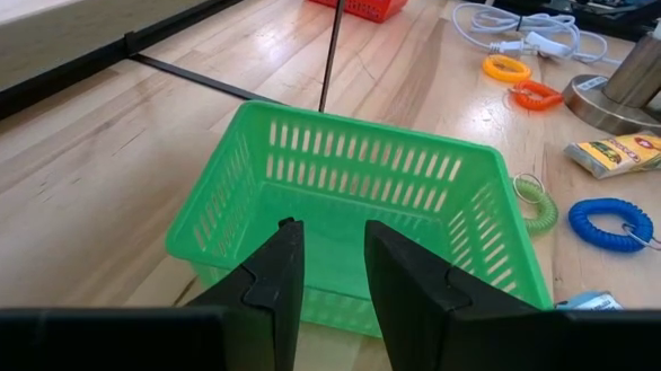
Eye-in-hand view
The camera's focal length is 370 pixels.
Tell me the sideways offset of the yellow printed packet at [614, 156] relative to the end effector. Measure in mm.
right: 239mm
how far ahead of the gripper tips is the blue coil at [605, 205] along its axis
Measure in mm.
146mm
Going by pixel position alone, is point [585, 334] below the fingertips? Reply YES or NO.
YES
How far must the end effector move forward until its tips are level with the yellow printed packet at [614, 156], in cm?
18.2cm
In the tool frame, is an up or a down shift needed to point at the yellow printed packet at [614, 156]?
down
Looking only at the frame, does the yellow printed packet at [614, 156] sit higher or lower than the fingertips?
higher
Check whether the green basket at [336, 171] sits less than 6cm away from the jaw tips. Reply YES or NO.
NO
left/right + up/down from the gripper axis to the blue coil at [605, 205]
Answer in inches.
right: 8.3in / down: 2.2in
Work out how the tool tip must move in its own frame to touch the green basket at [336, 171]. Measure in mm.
right: 11mm / down: 23mm / forward: 127mm
